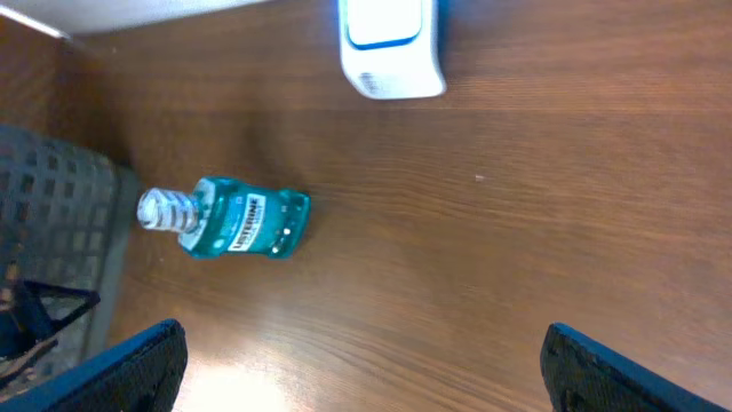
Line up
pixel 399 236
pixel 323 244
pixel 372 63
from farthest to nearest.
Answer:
pixel 323 244, pixel 399 236, pixel 372 63

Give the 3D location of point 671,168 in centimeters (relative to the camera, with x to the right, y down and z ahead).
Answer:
(23.1, -2.7, 27.5)

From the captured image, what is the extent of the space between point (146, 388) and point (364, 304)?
31.0cm

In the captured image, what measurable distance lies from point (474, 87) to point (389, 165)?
11.0cm

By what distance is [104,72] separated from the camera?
0.678 metres

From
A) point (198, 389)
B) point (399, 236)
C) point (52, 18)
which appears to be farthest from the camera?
point (52, 18)

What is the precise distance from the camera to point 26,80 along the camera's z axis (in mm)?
764

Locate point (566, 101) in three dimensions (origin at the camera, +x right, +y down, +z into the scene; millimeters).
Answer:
(173, -88, 314)

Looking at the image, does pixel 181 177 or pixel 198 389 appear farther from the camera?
pixel 181 177

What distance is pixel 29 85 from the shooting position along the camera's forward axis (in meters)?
0.768

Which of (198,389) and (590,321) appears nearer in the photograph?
(590,321)

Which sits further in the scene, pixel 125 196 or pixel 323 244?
pixel 125 196

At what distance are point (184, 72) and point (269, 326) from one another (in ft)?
1.322

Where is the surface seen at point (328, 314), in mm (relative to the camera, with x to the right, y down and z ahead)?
(-36, 117, 398)

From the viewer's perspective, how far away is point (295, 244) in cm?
41.7

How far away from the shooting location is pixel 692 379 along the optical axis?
0.256 m

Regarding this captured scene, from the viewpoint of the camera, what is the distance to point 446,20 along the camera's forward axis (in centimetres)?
37.3

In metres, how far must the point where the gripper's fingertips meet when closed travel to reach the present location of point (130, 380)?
0.051

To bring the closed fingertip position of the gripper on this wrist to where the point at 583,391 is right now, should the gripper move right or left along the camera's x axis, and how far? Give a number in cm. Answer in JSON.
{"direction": "right", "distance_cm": 4.7}

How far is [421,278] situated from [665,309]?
0.186 metres

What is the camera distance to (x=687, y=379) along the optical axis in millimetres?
257

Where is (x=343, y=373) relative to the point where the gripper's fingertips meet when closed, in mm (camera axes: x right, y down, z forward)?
(-19, 139, 287)

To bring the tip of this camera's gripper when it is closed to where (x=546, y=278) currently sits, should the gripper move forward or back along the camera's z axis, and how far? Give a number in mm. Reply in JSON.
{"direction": "forward", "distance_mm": 211}

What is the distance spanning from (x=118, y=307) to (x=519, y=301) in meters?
0.581

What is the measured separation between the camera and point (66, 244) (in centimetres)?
50.1

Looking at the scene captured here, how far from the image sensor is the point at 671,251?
0.269 meters

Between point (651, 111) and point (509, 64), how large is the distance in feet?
0.389
